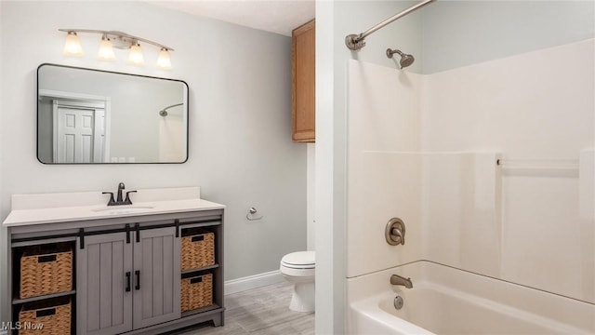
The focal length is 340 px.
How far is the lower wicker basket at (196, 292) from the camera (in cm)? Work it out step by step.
Edges: (196, 275), (196, 309)
Physical span ≈ 25.6 cm
Apparent span = 309 − 275 = 34 px
Distance = focal length × physical span / apparent span = 340 × 25.6 / 34 = 256.0 cm
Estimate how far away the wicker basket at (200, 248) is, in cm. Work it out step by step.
Edges: (198, 233), (198, 269)
Physical span ≈ 27.1 cm
Apparent span = 269 − 233 = 36 px
Distance = focal length × physical span / apparent span = 340 × 27.1 / 36 = 255.9 cm
